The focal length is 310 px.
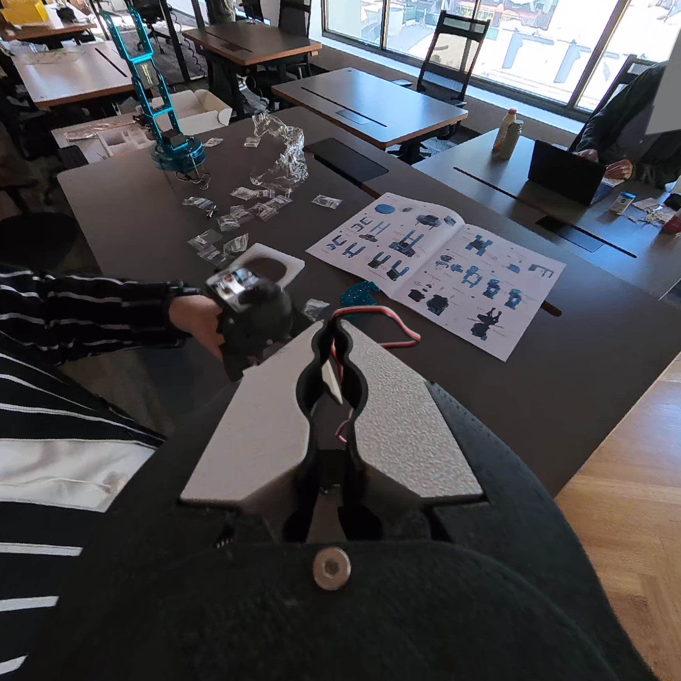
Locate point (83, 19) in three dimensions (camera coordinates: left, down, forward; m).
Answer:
(2.473, -3.065, 3.101)

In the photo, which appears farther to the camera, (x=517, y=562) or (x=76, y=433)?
(x=76, y=433)

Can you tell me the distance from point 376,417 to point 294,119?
1.205m

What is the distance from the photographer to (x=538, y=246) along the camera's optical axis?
0.644 metres

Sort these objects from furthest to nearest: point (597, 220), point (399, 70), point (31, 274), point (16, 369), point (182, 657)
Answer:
1. point (399, 70)
2. point (597, 220)
3. point (31, 274)
4. point (16, 369)
5. point (182, 657)

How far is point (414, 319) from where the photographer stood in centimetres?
53.1

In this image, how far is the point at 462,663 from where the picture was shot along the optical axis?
1.56 inches

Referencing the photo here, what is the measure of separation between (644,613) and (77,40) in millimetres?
5623

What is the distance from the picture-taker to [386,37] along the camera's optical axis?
12.860ft

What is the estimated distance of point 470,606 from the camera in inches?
1.77

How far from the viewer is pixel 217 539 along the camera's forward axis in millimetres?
57

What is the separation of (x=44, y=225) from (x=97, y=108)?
1151 mm

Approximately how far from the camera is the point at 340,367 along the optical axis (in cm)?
35.6

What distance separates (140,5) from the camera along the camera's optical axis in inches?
184.24

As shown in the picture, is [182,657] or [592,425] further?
[592,425]

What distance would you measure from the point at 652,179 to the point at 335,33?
15.489 ft

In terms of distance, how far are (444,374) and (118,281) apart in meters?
0.457

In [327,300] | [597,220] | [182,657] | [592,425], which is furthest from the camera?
[597,220]

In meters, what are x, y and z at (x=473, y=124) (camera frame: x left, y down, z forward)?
(-1.366, -2.197, 3.314)

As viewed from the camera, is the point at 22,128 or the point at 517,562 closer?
the point at 517,562

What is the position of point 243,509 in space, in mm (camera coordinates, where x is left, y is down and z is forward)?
(19, 34, 62)

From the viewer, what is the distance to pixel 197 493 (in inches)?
2.52

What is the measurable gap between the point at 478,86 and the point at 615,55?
1167 mm
